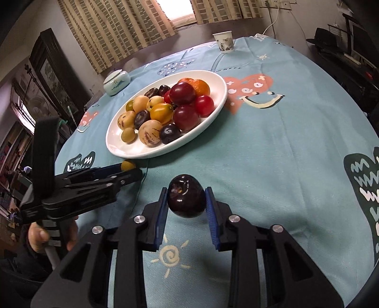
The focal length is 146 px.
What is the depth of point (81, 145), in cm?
37.9
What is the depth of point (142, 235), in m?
0.068
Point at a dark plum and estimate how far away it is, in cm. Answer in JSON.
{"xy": [186, 199], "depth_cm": 10.9}
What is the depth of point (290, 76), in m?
0.215
